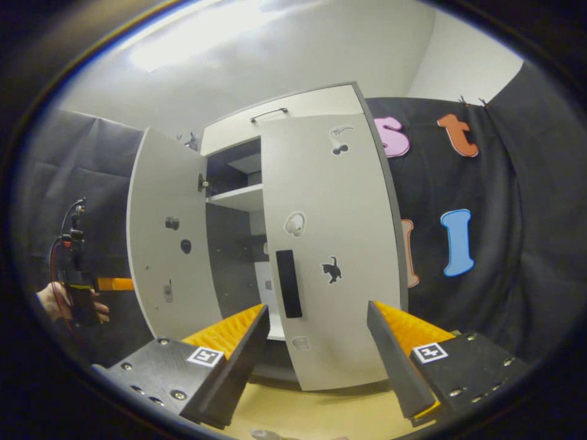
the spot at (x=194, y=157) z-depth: 491 millimetres
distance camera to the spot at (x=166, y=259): 359 millimetres
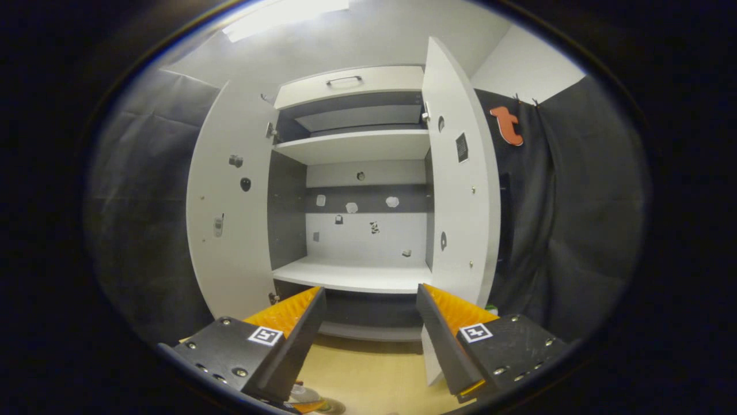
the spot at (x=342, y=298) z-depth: 705 millimetres
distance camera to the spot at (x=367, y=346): 522 millimetres
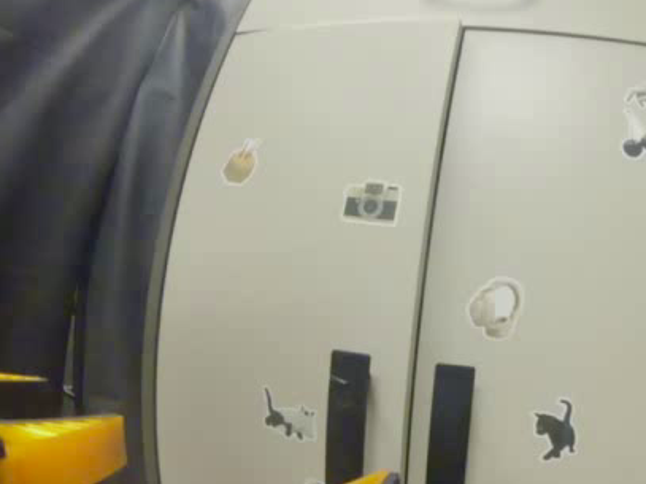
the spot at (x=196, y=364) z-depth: 432 millimetres
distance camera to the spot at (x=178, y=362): 439 millimetres
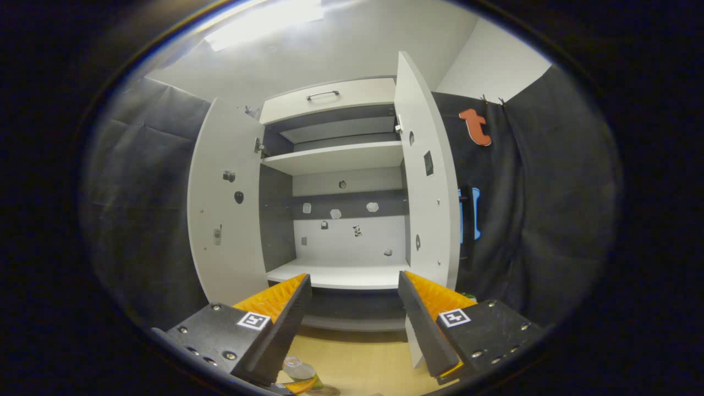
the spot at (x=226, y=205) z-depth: 357 millimetres
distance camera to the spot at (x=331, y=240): 759 millimetres
